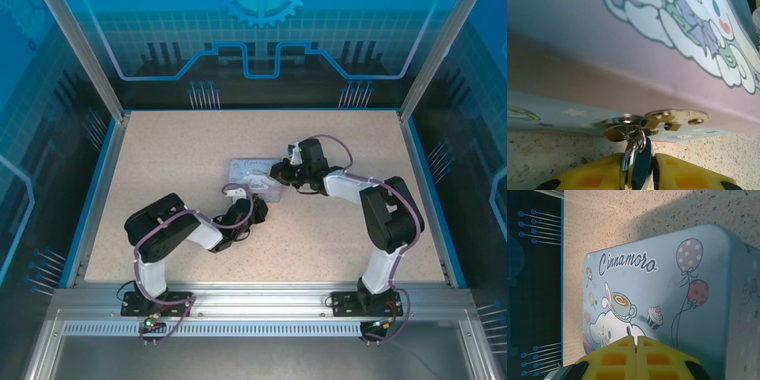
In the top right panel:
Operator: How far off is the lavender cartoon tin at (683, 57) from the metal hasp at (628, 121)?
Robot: 0.025 m
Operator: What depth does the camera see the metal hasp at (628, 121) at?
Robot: 0.055 m
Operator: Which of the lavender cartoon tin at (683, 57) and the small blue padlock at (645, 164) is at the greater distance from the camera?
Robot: The small blue padlock
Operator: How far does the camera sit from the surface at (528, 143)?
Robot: 0.079 m
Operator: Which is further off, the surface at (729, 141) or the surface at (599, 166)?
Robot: The surface at (729, 141)
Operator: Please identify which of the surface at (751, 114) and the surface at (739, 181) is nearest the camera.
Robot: The surface at (751, 114)
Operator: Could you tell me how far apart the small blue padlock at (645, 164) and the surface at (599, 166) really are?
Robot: 0.019 m
